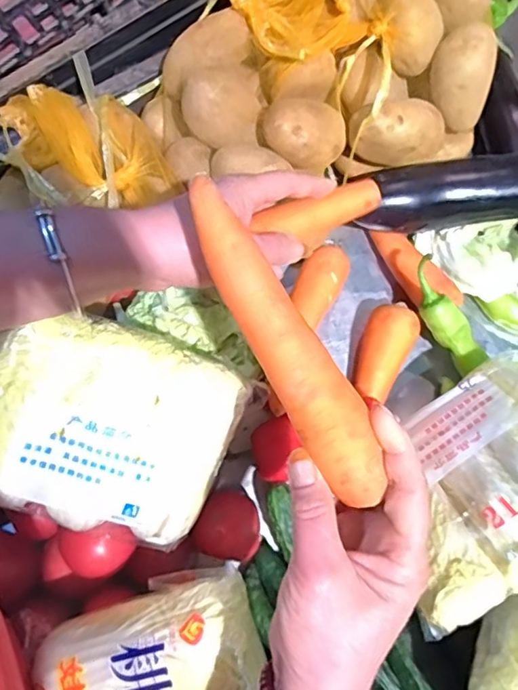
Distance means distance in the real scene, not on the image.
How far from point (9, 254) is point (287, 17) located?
0.343 meters

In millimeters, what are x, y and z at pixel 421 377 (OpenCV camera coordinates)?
(163, 33, 543)

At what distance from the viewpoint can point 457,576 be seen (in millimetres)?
365

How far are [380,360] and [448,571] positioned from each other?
194mm

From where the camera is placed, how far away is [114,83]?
0.528 m

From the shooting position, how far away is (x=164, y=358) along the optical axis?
0.389 metres

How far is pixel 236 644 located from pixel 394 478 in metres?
0.164

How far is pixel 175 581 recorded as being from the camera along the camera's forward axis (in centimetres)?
38.3

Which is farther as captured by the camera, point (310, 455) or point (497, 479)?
point (497, 479)

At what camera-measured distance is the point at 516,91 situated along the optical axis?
0.547 meters

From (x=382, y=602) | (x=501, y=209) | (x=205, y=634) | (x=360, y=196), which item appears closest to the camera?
(x=382, y=602)

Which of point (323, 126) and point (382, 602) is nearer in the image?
point (382, 602)

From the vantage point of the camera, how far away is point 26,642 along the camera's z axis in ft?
1.298

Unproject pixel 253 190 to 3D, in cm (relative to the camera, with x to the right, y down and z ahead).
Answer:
(-0.4, -10.2, 35.4)

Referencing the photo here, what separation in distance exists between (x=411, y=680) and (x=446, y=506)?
153 millimetres

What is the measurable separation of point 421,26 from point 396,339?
0.269 meters

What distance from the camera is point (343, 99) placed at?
1.645ft

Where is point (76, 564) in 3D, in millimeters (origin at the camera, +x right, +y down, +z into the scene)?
(-143, 172, 422)

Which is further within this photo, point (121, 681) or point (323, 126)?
point (323, 126)

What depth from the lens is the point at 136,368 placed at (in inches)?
15.11

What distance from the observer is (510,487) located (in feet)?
1.247

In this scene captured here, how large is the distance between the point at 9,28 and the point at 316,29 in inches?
10.70

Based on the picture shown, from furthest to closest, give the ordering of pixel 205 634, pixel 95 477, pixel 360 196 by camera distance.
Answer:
pixel 360 196 > pixel 95 477 > pixel 205 634
